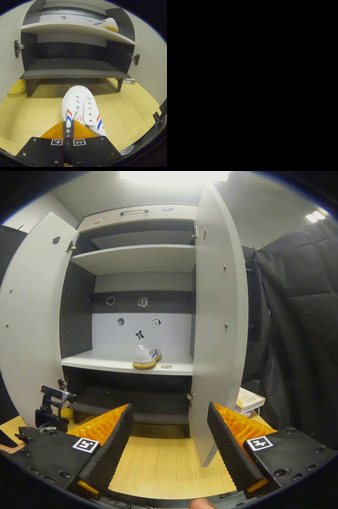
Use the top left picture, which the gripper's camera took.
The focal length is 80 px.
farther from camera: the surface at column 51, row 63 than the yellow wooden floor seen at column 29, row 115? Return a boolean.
true
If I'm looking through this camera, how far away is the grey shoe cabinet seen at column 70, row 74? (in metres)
around 0.238 m
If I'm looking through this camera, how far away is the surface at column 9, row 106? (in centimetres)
around 17.7 cm
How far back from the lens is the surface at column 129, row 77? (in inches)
around 13.4 in
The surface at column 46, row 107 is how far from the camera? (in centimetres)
around 24.0 cm
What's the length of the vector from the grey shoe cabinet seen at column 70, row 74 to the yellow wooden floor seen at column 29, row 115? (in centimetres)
around 22.8 cm
